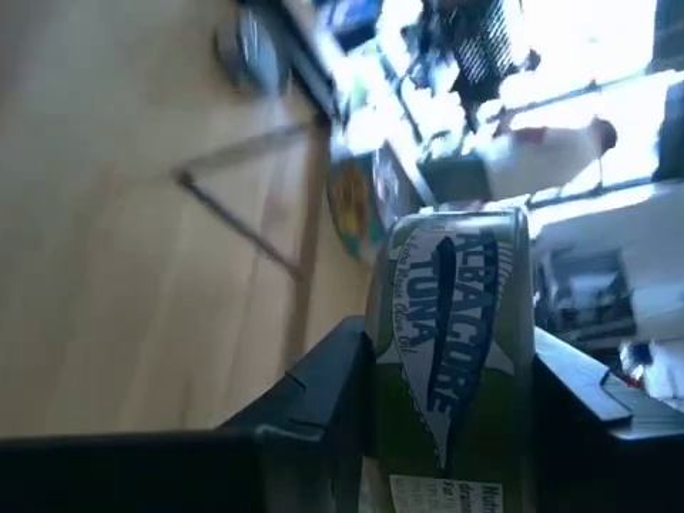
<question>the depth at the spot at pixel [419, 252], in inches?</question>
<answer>3.8 in</answer>
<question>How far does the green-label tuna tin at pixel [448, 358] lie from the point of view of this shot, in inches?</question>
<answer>3.3 in</answer>
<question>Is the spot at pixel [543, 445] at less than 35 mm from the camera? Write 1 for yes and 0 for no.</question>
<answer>0</answer>
